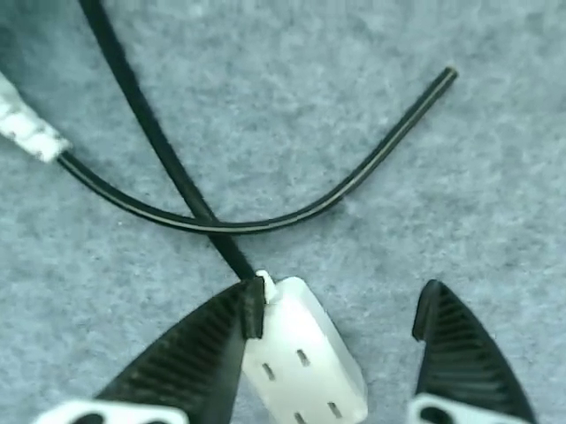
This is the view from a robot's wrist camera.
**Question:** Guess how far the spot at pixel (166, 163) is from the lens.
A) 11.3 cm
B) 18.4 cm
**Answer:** A) 11.3 cm

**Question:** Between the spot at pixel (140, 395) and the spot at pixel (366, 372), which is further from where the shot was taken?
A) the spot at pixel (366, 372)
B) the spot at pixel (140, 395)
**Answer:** A) the spot at pixel (366, 372)

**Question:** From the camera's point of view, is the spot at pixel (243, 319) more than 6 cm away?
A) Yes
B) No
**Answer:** A) Yes

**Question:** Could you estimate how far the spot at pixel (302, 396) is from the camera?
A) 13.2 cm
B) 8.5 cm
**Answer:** A) 13.2 cm

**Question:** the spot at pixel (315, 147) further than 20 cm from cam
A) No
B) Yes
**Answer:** A) No

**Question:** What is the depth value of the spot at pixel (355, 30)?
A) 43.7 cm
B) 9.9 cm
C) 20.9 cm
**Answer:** B) 9.9 cm

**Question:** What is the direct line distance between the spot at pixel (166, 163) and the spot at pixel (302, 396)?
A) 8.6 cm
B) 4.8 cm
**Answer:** A) 8.6 cm

